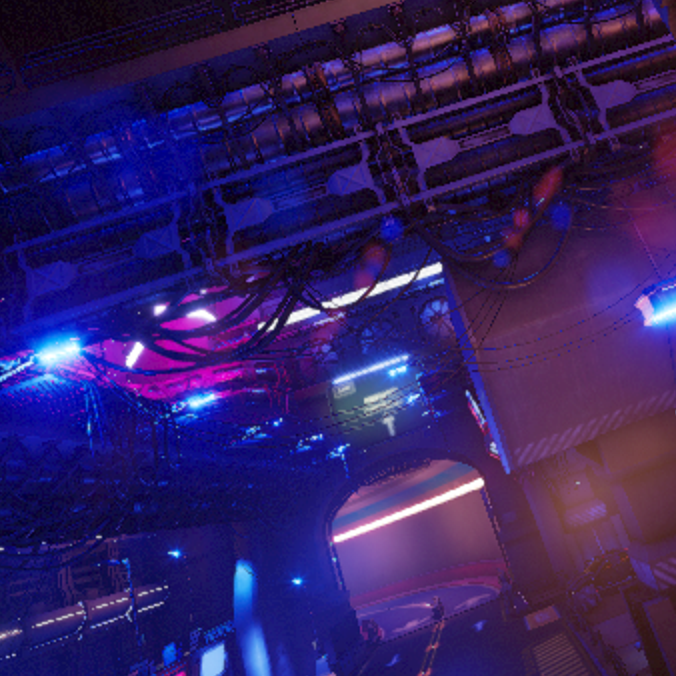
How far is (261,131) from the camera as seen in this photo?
56.4ft

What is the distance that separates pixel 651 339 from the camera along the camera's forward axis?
59.5ft

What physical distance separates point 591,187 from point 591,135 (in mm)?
1357

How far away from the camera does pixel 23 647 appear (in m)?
35.2

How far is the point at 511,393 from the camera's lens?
61.8 ft

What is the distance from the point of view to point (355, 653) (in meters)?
45.6

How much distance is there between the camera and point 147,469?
25448 millimetres

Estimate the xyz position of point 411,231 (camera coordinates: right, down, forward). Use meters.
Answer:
(2.09, -3.00, 17.40)

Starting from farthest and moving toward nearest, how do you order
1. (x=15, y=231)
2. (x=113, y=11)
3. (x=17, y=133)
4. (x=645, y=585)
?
(x=113, y=11) > (x=645, y=585) > (x=15, y=231) > (x=17, y=133)

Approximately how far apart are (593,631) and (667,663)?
9.76 metres

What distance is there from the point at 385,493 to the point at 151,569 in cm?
3244

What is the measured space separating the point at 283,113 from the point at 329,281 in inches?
1581

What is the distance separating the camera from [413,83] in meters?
16.6

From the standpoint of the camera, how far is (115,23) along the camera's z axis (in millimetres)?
71986

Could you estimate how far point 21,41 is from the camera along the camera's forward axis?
216 feet

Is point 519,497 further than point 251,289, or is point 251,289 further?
point 519,497

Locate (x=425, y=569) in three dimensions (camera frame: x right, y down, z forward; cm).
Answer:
(1058, 2557, 7612)

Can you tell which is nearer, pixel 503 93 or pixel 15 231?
pixel 503 93

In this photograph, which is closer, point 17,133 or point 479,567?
point 17,133

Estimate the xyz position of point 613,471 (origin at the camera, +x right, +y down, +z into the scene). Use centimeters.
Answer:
(865, 412, 1952)

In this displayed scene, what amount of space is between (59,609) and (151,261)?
27.9 metres

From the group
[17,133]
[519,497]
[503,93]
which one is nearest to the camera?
[503,93]

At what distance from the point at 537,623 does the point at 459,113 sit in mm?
30183
